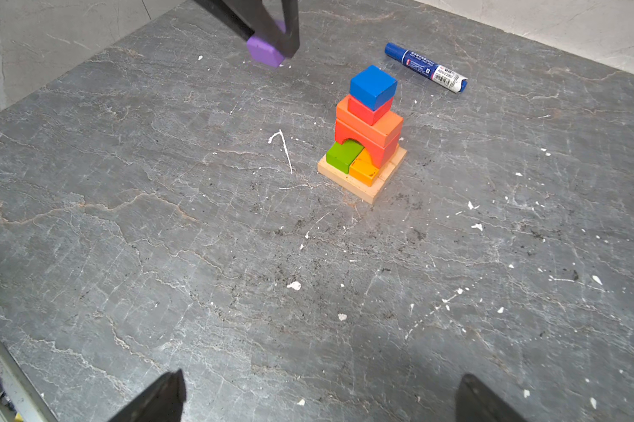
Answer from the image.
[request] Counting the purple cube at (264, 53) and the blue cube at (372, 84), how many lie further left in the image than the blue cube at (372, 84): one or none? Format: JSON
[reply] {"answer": "one"}
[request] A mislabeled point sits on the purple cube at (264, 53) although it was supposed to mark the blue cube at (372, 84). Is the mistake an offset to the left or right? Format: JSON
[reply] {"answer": "left"}
